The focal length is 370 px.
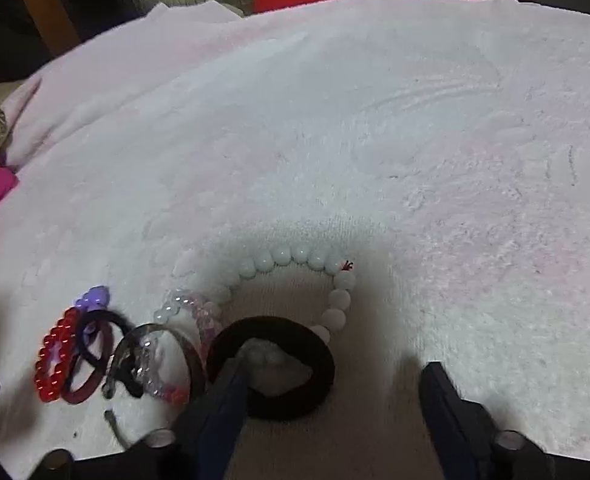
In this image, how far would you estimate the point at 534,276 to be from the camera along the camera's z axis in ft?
0.454

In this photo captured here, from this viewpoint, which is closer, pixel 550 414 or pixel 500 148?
pixel 550 414

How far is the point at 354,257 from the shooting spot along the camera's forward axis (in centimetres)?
17.1

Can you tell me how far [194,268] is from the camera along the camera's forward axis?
198 millimetres

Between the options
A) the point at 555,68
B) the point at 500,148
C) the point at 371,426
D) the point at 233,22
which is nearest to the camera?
the point at 371,426

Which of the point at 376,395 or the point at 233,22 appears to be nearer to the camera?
the point at 376,395

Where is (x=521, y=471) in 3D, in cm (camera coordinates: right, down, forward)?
(4.6, 4.7, 5.6)

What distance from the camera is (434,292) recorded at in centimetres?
14.8

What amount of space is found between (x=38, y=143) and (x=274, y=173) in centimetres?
50.0

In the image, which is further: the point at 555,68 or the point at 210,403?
the point at 555,68

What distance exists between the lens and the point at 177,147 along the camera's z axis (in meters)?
0.288

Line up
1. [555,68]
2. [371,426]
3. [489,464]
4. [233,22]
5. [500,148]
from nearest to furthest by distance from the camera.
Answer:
[489,464]
[371,426]
[500,148]
[555,68]
[233,22]

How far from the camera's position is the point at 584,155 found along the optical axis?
174 millimetres

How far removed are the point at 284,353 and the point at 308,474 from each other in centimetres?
4.9

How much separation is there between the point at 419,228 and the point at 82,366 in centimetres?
19.9

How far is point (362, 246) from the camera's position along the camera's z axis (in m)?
0.173

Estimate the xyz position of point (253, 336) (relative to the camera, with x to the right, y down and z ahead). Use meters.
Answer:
(-0.017, 0.037, 0.142)

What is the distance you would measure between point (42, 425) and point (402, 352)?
0.676ft

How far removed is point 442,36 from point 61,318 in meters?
0.409

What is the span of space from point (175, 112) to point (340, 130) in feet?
0.629

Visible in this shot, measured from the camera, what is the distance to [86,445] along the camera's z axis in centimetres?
14.8

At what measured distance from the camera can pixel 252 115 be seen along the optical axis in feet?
0.935

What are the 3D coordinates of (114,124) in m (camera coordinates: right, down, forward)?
(-0.218, -0.140, 0.397)
